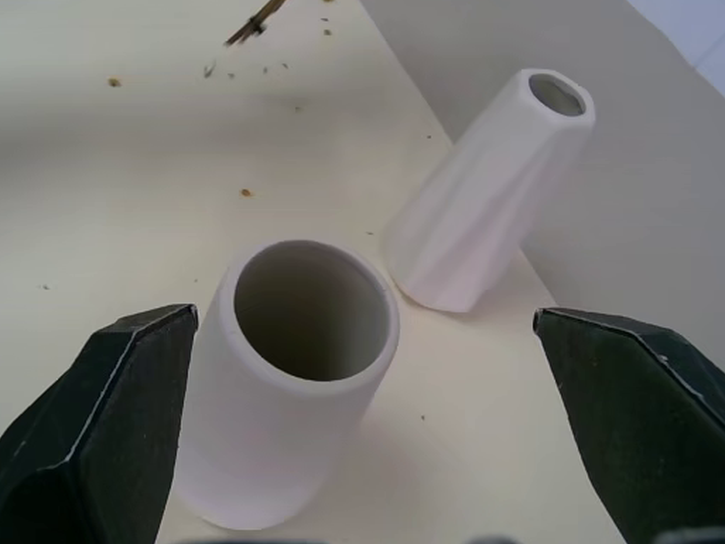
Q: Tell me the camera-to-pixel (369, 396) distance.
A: 7.1 inches
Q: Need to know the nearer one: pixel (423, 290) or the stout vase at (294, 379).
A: The stout vase at (294, 379)
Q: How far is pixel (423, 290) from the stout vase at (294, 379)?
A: 7.7 inches
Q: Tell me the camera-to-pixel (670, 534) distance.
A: 2.8 inches
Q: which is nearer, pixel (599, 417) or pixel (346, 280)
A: Pixel (599, 417)
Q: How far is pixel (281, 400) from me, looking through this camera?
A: 6.5 inches
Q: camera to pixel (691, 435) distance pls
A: 2.7 inches
